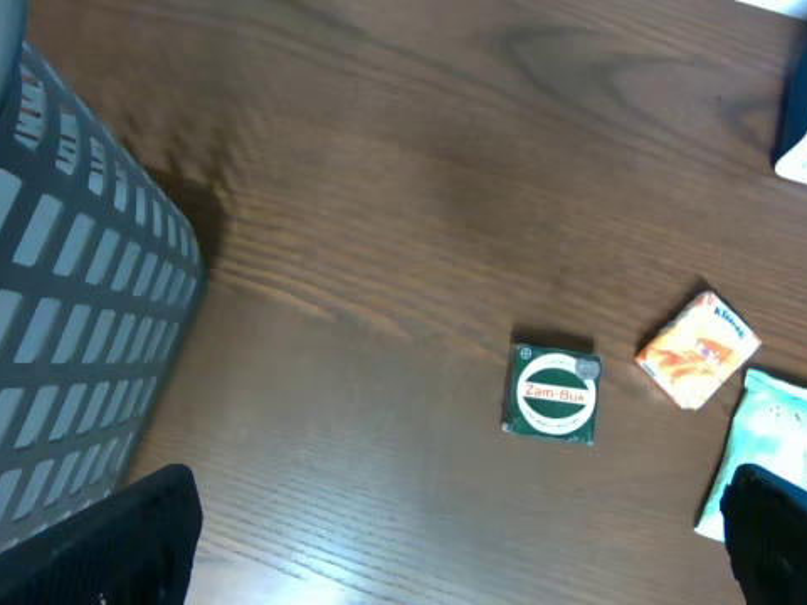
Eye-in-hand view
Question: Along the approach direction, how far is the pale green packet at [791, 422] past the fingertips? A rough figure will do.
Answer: It's 0.24 metres.

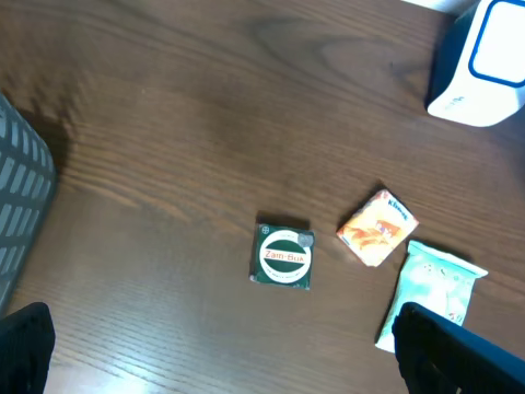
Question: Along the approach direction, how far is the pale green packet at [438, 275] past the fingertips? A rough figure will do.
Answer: It's 0.24 metres.

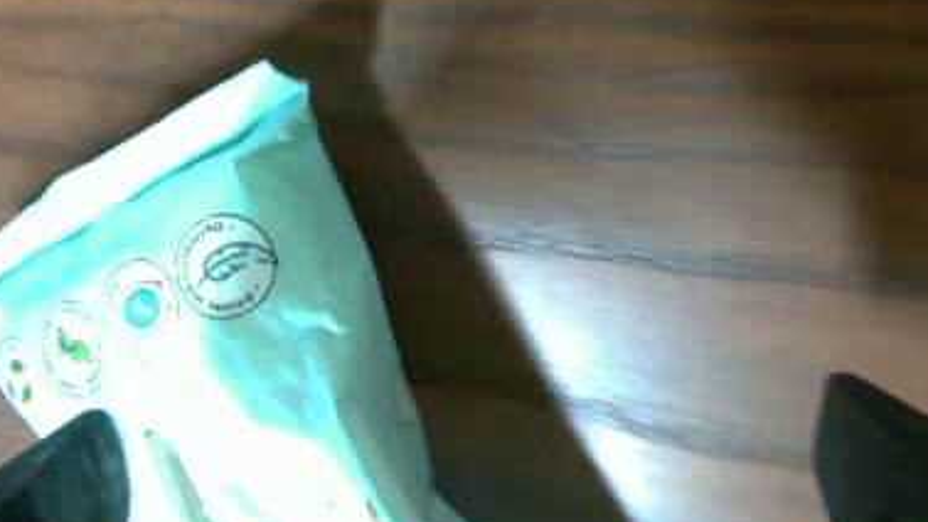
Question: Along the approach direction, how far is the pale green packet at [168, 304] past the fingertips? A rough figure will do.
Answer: It's 0.02 metres.

